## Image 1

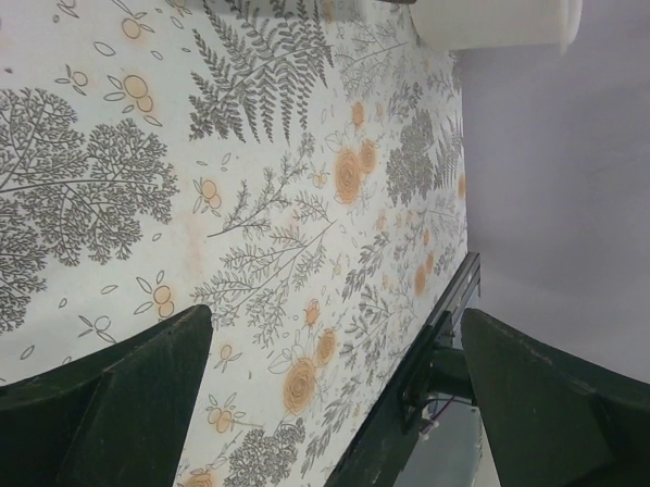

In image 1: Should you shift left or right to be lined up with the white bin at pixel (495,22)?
right

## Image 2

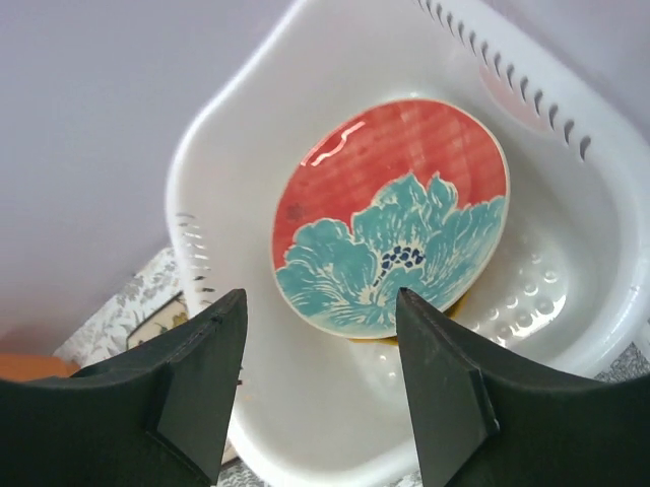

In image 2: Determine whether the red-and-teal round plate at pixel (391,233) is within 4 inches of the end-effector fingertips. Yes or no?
no

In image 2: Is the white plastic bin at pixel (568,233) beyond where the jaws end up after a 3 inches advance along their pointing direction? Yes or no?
yes

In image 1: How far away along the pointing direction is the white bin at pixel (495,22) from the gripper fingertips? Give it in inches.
13.8 inches

